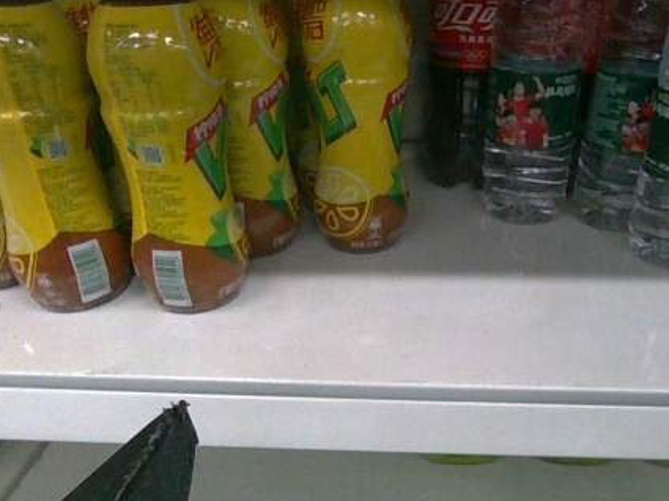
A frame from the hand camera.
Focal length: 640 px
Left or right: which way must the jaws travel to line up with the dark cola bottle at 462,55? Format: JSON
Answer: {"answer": "right"}
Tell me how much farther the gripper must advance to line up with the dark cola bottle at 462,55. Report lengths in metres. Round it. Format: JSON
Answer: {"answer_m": 0.43}
